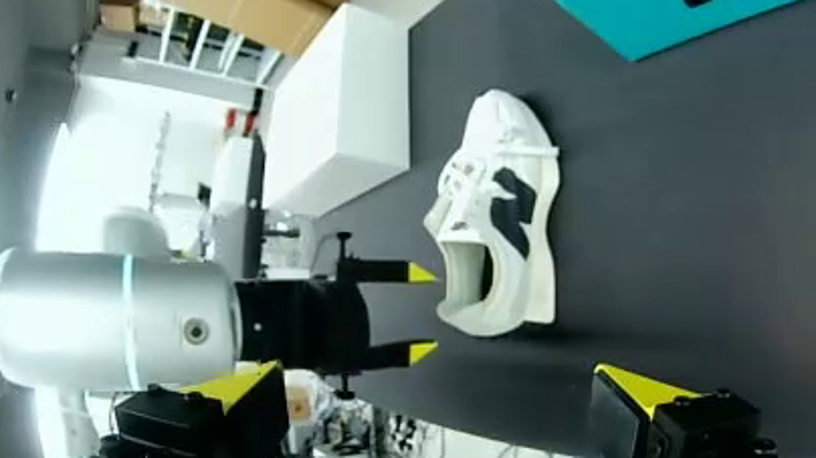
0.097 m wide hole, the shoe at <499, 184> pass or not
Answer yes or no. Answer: No
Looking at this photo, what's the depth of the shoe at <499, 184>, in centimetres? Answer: 44.3 cm
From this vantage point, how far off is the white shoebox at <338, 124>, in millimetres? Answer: 630 mm
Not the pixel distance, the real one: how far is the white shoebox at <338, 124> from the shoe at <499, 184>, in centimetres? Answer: 30.8 cm
